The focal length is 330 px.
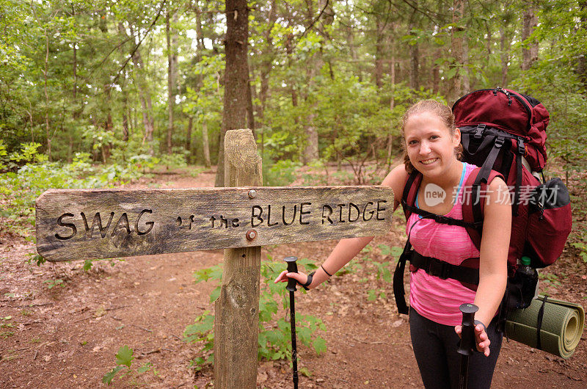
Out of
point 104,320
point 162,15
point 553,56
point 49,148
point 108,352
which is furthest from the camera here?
point 49,148

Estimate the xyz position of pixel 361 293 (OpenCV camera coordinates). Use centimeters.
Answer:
(100, 146, 486)

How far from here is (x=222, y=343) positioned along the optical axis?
1.74 metres

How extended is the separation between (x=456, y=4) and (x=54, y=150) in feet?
52.8

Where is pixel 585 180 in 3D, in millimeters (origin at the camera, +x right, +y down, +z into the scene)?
(4951, -230, 5613)

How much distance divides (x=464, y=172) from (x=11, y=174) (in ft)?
24.9

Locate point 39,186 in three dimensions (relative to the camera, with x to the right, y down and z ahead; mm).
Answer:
(-4568, -152, 5957)

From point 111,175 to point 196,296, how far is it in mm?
3485

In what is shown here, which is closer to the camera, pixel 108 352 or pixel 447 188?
pixel 447 188

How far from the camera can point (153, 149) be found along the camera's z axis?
17547mm

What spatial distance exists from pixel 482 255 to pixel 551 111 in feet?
18.6

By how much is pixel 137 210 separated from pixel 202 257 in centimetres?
493

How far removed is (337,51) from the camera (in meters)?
8.22

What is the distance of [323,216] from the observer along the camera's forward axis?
1.71m

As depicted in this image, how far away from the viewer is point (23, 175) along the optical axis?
6402 mm

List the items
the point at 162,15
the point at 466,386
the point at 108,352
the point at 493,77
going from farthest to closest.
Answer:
the point at 493,77 > the point at 162,15 > the point at 108,352 > the point at 466,386

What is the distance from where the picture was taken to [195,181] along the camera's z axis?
12008mm

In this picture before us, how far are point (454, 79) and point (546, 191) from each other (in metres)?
4.73

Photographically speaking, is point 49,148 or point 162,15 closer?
point 162,15

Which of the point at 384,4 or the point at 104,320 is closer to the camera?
the point at 104,320

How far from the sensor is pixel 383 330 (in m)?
4.06

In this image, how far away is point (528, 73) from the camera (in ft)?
18.7

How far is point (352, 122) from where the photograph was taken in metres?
7.82
